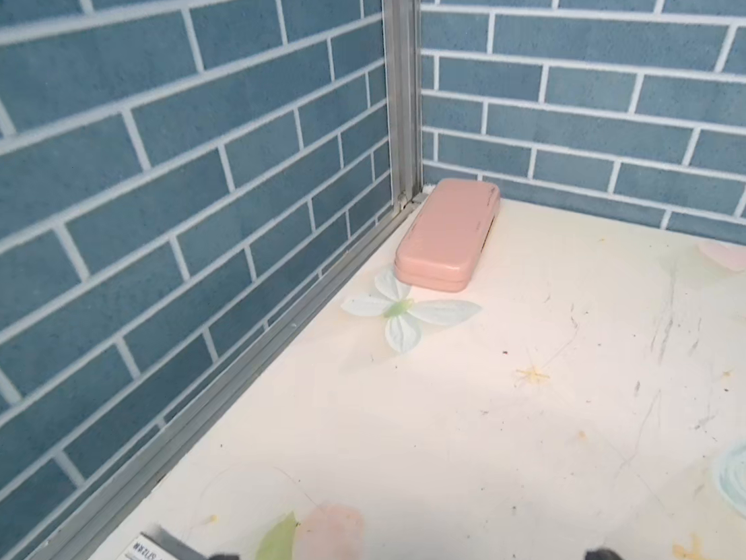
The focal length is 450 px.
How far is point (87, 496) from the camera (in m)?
0.31
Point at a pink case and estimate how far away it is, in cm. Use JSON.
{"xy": [439, 251], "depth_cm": 40.4}
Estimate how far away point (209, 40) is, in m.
0.31
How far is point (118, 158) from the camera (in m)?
0.27
